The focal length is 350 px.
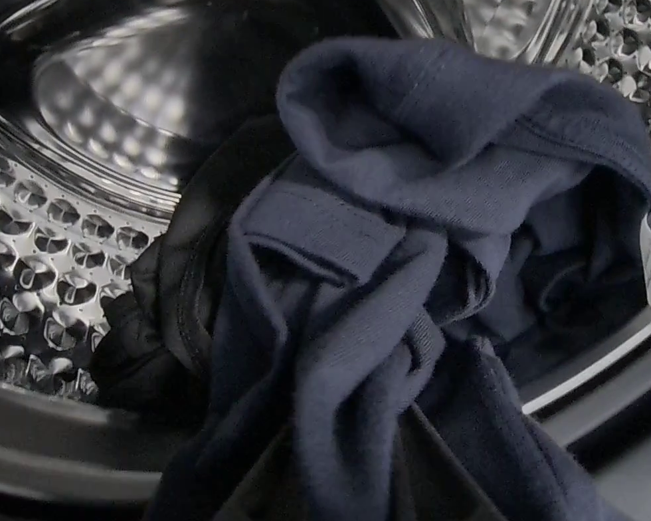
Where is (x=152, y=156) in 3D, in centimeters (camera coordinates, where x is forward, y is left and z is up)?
(25.7, 14.3, 8.1)

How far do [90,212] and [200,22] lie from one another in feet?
0.545

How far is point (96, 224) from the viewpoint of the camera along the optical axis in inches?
9.38

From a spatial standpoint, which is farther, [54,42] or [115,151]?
[115,151]

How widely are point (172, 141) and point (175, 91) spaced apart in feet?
0.155

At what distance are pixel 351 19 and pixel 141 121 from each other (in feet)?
0.558

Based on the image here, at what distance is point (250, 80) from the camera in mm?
214

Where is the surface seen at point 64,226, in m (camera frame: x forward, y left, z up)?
(0.216, 0.190, 0.019)

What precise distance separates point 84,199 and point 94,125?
58 mm

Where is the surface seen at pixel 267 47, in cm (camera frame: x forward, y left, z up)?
(19.4, 3.9, 13.6)

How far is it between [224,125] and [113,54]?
95mm

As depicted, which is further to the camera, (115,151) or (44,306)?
(115,151)

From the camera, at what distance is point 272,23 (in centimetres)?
18.0

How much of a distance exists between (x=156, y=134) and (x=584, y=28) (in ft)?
1.196

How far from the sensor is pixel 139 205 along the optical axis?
274mm

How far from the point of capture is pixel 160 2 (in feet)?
0.513

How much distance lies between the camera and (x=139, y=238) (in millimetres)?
258

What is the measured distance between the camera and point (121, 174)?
25.7cm

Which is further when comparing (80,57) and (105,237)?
(105,237)

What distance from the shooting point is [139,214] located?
27.2 centimetres

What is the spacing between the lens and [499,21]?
0.219m
